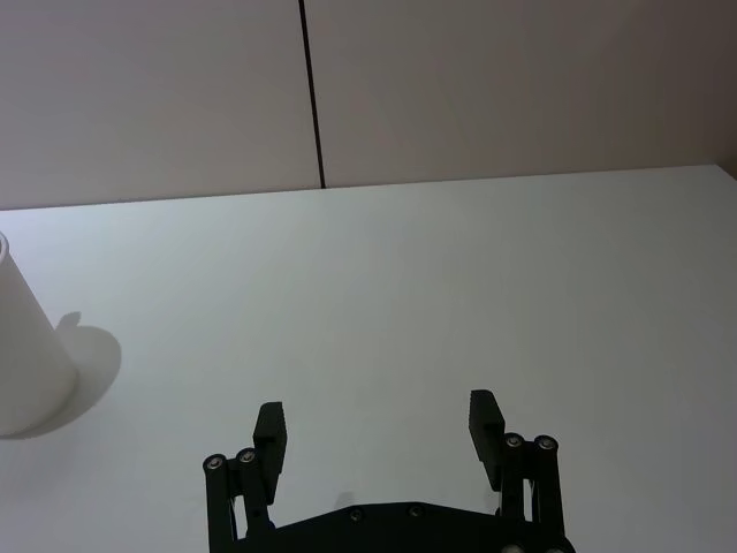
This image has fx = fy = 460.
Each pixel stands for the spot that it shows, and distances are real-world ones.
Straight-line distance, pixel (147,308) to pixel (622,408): 14 inches.
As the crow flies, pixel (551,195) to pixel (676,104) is 6 inches.
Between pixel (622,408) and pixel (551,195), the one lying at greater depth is pixel (551,195).
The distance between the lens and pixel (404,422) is 11 inches.
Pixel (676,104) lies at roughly 18 inches from the camera.
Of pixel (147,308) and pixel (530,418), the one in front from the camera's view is pixel (530,418).
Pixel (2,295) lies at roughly 9 inches from the camera.
